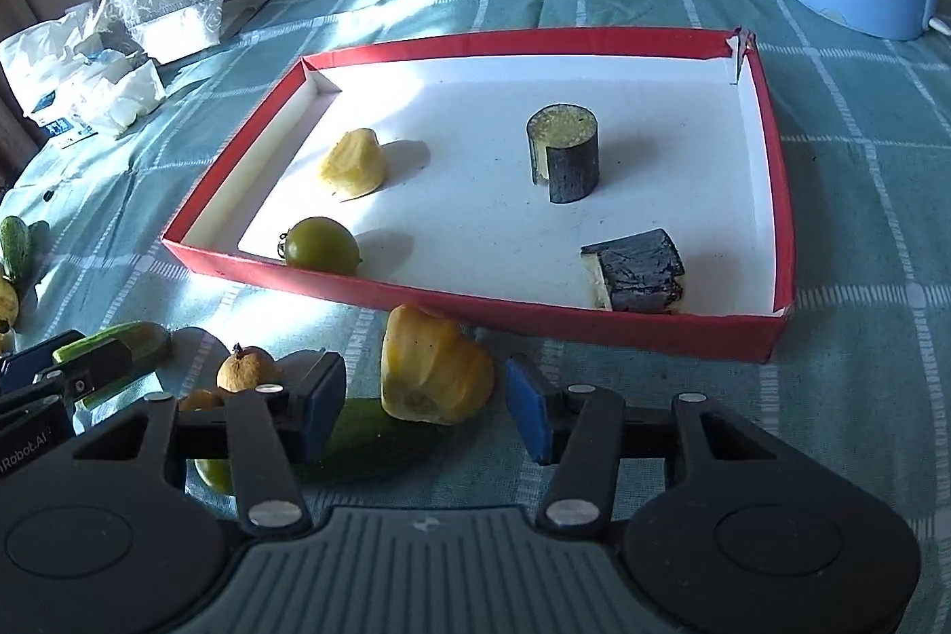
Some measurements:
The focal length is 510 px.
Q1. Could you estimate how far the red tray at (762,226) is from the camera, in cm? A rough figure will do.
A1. 19 centimeters or so.

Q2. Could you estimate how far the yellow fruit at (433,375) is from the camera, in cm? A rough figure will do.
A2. 17 centimeters or so.

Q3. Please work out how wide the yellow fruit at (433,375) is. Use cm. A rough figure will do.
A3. My estimate is 4 centimeters.

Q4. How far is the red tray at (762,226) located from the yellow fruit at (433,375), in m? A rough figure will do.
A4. 0.16 meters or so.

